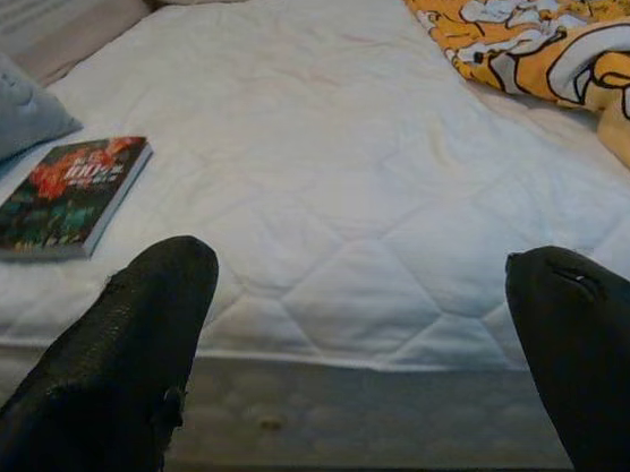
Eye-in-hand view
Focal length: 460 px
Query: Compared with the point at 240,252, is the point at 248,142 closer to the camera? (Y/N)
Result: N
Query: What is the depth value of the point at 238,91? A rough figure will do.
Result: Maybe 78 centimeters.
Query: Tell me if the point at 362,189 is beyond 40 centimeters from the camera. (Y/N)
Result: Y
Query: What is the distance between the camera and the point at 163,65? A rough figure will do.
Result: Estimated at 93 centimeters.
